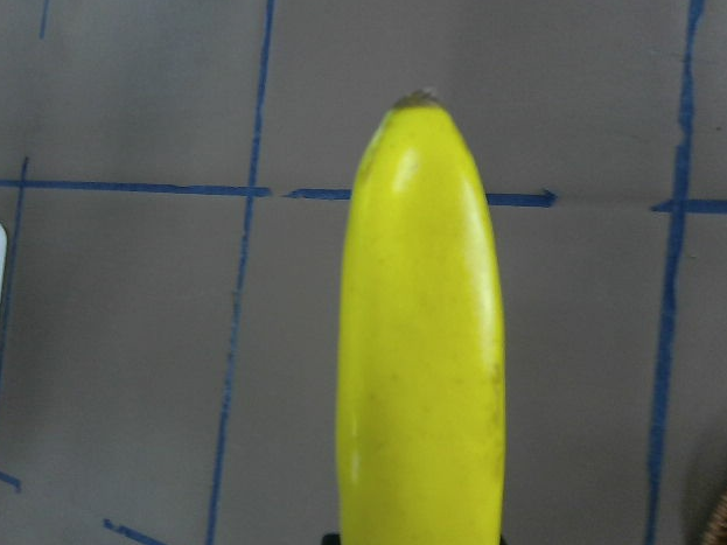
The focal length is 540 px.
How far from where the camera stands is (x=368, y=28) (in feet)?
1.734

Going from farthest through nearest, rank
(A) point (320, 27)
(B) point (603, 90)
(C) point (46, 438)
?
(C) point (46, 438), (A) point (320, 27), (B) point (603, 90)

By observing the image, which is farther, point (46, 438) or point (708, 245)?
point (46, 438)

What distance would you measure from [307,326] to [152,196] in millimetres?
265

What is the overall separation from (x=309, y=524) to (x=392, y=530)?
43.5 centimetres

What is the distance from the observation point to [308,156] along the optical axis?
1.795ft

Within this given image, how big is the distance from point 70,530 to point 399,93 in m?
0.644

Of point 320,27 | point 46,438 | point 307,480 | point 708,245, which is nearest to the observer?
point 708,245

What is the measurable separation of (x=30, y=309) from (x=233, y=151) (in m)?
0.381

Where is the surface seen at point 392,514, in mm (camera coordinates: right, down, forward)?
(7, 56, 124)

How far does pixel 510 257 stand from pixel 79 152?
573mm

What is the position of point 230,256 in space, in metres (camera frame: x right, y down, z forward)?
(-0.143, -0.018, 0.581)

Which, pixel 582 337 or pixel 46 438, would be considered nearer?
pixel 582 337

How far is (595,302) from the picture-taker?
1.379 ft

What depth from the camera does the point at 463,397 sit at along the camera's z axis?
124 mm

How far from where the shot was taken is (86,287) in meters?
0.679

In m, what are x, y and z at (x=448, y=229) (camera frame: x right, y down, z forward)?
(0.020, -0.010, 0.129)

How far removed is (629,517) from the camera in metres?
0.399

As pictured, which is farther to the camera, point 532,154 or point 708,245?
point 532,154

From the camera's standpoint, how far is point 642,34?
420mm

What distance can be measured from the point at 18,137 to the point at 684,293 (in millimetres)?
844

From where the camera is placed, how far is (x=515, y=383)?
443mm

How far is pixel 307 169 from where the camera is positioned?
21.52 inches
